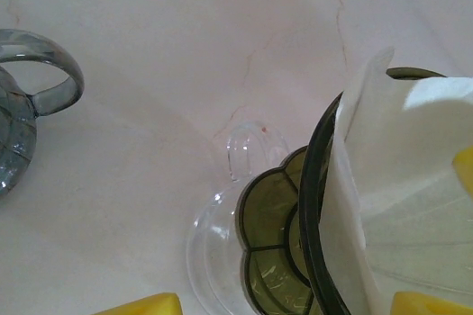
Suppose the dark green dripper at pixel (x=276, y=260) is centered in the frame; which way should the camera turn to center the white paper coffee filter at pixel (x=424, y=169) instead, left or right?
Right
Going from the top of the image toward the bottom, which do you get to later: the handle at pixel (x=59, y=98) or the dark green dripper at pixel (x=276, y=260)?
The dark green dripper
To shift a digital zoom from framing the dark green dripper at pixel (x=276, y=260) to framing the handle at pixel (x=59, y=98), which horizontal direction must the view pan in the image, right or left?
Left
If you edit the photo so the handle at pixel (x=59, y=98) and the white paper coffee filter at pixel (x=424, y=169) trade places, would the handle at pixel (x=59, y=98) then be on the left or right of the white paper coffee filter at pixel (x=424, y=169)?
Right
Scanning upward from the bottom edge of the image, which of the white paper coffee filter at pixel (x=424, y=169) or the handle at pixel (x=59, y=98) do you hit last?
The handle
